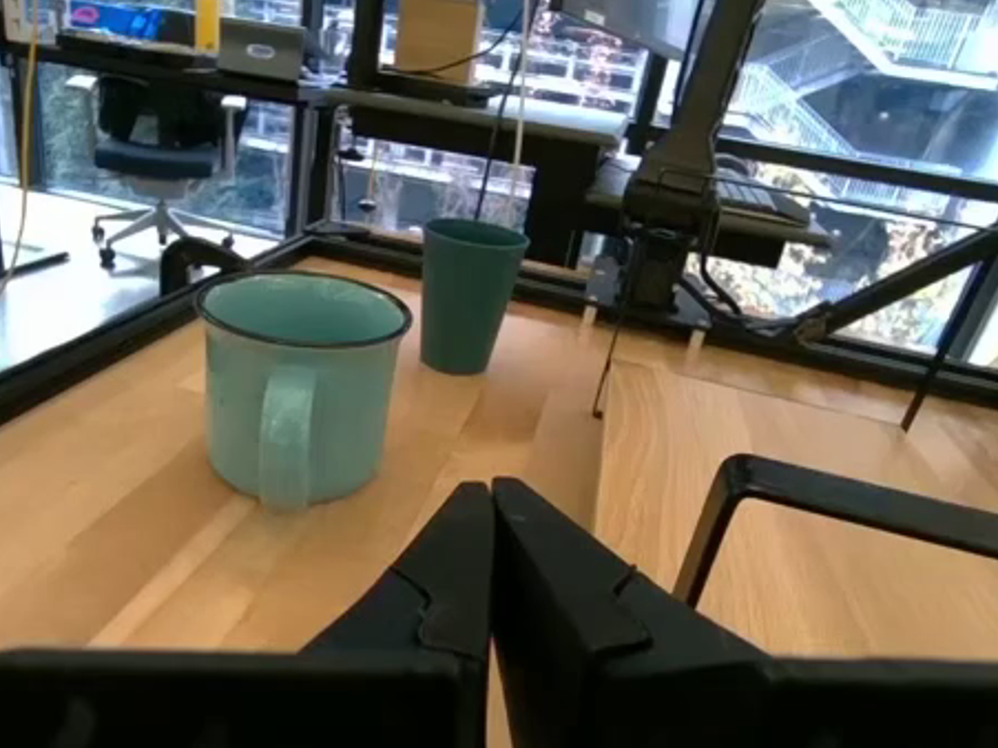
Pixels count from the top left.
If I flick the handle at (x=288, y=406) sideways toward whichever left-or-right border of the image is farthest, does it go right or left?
right
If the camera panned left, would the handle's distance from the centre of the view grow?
no
